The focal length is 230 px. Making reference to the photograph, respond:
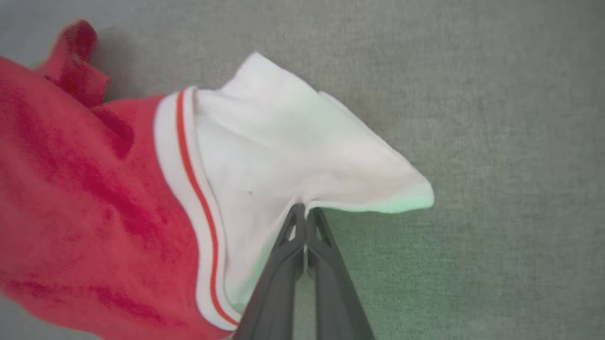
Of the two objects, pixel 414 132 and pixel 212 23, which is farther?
pixel 212 23

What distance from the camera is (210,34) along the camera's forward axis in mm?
152

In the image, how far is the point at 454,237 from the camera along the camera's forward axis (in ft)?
0.35

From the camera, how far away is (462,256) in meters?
0.11

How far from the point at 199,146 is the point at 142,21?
0.12 metres

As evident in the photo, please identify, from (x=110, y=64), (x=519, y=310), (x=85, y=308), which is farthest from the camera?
(x=110, y=64)

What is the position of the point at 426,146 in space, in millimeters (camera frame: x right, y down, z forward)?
(62, -11, 115)

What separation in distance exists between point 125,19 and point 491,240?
275 mm

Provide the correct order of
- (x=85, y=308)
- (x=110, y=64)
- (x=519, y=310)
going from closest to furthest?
(x=519, y=310) → (x=85, y=308) → (x=110, y=64)

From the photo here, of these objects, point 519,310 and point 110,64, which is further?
point 110,64

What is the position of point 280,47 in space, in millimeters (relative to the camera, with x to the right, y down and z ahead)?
(-13, -72, 139)

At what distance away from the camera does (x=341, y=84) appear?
12.8cm

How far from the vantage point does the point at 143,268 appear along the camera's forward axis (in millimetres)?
122

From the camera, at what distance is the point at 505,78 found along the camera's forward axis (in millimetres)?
114

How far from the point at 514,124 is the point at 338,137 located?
0.280 ft

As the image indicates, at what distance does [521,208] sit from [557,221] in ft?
0.05

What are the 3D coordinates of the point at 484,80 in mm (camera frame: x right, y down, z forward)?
(93, -45, 116)

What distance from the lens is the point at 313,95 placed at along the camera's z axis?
0.386ft

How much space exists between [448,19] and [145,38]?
196 millimetres

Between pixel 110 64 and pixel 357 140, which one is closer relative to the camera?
pixel 357 140

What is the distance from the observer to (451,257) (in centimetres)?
10.8

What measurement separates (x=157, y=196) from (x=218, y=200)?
3.4 centimetres

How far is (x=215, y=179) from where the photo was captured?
0.12 metres
